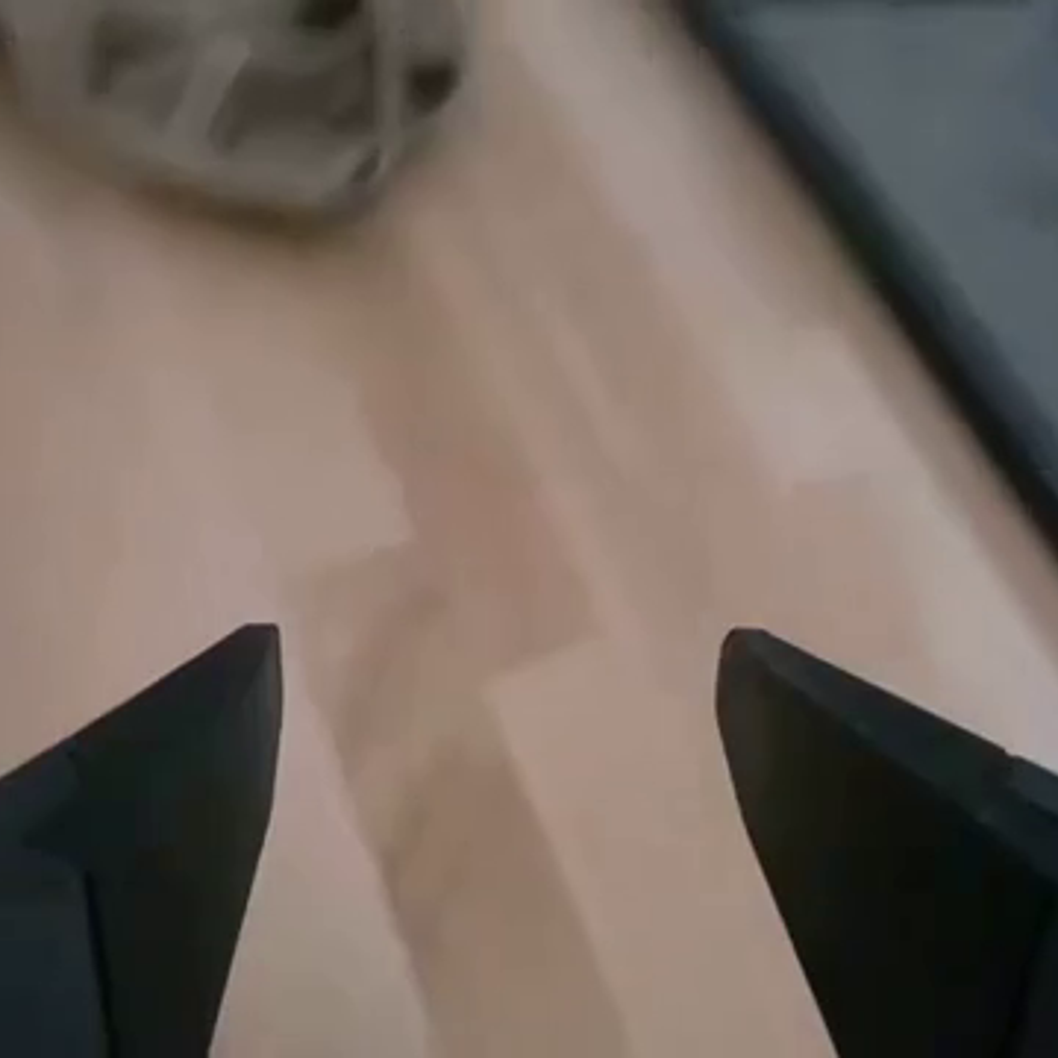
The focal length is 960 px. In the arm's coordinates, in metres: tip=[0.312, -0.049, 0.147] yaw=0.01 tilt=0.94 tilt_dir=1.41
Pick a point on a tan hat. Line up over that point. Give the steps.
Tan hat: at (257, 101)
Going straight down, the gripper lands at: (309, 920)
Gap right in the picture: about -0.041 m
Gap up in the picture: about 0.271 m
Picture right, in the arm's axes = (cos(yaw), sin(yaw)) = (cos(0.01), sin(0.01)) = (1.000, 0.010)
Picture up, in the arm's axes = (-sin(yaw), cos(yaw)) = (-0.010, 1.000)
Move = gap right * picture right + gap up * picture up = -0.041 * (1.000, 0.010) + 0.271 * (-0.010, 1.000) = (-0.044, 0.271) m
New position = tip + move = (0.312, -0.049) + (-0.044, 0.271) = (0.268, 0.222) m
Distance to move = sqrt((-0.044)^2 + 0.271^2) = 0.275 m
Already lined up (within 0.02 m)? 0.275 >= 0.02, so no
